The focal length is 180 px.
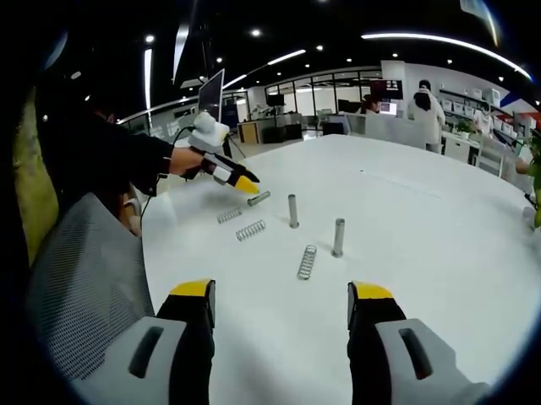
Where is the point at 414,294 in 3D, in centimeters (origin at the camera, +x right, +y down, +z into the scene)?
(16.6, 10.8, 15.1)

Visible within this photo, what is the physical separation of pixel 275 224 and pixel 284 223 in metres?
0.015

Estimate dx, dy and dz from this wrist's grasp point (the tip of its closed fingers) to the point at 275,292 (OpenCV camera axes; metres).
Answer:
(-0.008, 0.042, 0.073)

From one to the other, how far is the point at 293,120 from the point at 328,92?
5.546ft

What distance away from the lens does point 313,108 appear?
5425 millimetres

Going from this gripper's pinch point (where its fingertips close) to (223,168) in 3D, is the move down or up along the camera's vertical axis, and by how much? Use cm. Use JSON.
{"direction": "up", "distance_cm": 13.4}

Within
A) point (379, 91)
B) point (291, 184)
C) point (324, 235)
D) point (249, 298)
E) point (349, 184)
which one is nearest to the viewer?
point (249, 298)

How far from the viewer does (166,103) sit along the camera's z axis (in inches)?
172.86

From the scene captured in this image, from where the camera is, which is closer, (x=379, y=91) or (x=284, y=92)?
(x=379, y=91)

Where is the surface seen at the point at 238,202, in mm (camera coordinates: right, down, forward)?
(-93, -10, 415)

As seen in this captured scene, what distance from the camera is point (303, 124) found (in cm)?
539.5

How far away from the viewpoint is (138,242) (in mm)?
306

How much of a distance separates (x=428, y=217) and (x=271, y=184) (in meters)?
0.393

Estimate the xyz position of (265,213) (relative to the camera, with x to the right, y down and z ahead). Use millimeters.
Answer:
(-25, 15, 354)

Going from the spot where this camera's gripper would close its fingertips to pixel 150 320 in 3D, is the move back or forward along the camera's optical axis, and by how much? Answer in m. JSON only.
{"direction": "back", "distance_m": 0.074}

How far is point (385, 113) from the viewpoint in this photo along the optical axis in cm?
249.2

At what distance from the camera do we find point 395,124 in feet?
3.003

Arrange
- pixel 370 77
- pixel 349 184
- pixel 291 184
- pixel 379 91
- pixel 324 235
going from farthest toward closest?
pixel 370 77, pixel 379 91, pixel 291 184, pixel 349 184, pixel 324 235

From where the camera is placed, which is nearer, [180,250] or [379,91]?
[180,250]

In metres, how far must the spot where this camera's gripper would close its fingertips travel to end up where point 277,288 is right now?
0.087

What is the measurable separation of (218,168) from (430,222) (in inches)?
16.68

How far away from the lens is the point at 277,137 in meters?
4.876

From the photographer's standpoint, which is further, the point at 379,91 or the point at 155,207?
the point at 379,91

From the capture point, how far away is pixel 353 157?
625mm

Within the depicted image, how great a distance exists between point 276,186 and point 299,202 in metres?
0.105

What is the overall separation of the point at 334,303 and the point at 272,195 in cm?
29.5

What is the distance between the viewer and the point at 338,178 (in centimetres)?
46.6
